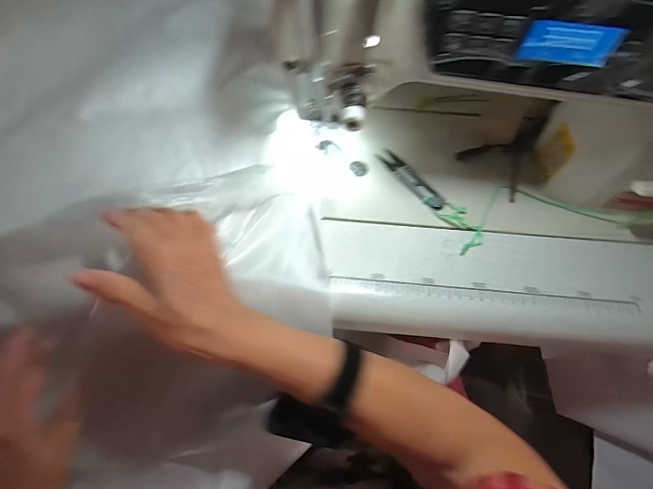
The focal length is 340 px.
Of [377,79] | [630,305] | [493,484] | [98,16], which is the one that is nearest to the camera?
[493,484]

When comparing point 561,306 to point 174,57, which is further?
point 174,57

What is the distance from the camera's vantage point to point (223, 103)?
0.357 meters

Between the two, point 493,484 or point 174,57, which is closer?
point 493,484

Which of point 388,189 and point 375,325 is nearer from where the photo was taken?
point 375,325

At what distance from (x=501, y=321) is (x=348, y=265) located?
15.2 centimetres

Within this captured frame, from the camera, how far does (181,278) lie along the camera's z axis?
24.2cm

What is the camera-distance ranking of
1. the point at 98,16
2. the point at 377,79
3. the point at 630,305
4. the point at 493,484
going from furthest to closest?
the point at 98,16 > the point at 630,305 > the point at 377,79 > the point at 493,484

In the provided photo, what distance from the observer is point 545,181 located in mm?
364

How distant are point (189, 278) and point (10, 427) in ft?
0.646

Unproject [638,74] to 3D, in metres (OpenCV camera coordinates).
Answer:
(0.212, -0.116, 0.229)

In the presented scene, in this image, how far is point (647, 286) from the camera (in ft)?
1.041

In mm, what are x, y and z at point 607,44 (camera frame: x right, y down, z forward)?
(182, -130, 218)

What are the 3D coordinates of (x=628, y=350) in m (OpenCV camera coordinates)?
(0.286, 0.101, 0.318)

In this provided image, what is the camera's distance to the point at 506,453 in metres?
0.232

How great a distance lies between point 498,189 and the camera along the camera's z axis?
0.373 meters

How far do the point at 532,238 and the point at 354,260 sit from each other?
7.18 inches

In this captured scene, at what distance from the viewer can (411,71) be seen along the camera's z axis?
25.3 centimetres

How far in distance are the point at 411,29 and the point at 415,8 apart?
1.3 cm

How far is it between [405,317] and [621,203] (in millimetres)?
262

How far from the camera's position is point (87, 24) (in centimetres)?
34.8

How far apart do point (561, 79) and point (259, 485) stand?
1.498ft

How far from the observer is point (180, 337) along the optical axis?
237 millimetres
